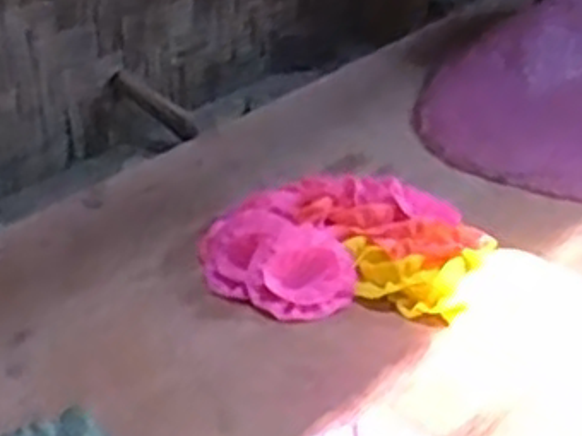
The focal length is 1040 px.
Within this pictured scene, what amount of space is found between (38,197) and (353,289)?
1.406ft

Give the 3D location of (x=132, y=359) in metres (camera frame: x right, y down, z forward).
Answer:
(-0.104, 0.094, 0.691)

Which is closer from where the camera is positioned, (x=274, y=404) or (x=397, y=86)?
(x=274, y=404)

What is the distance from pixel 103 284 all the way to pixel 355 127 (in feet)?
1.139

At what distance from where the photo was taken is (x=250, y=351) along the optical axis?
0.690 m

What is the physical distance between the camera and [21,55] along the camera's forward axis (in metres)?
1.025

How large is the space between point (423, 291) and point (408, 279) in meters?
0.016

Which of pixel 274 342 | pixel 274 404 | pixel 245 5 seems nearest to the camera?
pixel 274 404

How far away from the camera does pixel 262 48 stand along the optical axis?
4.151ft

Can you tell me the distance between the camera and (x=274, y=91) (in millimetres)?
1286

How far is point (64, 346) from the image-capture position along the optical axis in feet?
2.302

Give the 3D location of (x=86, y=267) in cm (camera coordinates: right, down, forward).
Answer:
(-15.2, 3.7, 78.3)

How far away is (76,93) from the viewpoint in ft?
3.581

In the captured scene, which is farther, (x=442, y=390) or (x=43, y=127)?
(x=43, y=127)

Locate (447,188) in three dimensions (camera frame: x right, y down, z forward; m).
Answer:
(0.145, -0.027, 0.956)

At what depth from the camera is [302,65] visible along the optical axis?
52.33 inches

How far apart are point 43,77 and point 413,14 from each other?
63.9 centimetres

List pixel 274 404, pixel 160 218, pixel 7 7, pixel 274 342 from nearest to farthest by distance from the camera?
pixel 274 404
pixel 274 342
pixel 160 218
pixel 7 7

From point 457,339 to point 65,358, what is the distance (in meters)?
0.263

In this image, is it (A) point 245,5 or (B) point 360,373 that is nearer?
(B) point 360,373

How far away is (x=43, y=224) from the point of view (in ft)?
2.734

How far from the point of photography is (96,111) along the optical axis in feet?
3.642

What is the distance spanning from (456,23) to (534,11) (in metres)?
0.146
